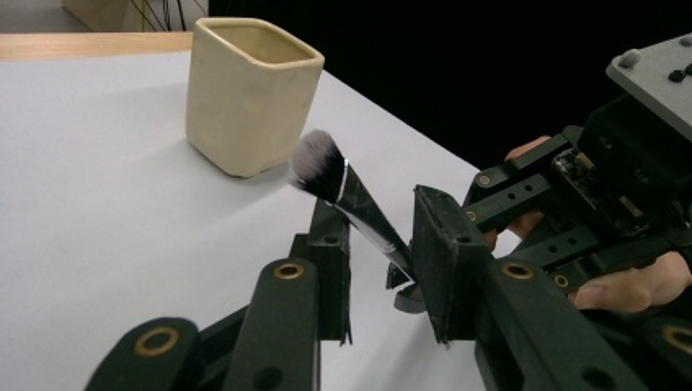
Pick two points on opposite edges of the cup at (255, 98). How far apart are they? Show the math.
Physical size ≈ 9.6 cm
Edges: (189, 91), (310, 104)
Size in pixels = √((310 - 189)² + (104 - 91)²) = 122 px
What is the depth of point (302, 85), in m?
0.28
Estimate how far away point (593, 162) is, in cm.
16.0
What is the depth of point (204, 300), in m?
0.22
